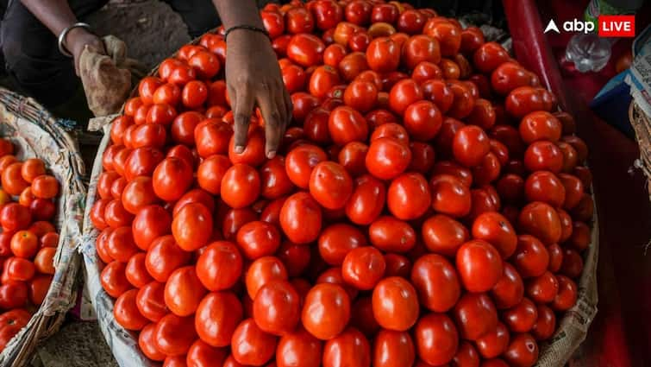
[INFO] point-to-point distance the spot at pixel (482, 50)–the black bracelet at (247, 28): 41.6 centimeters.
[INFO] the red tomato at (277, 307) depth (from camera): 77.1 centimeters.
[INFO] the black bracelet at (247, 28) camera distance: 92.8 centimeters.
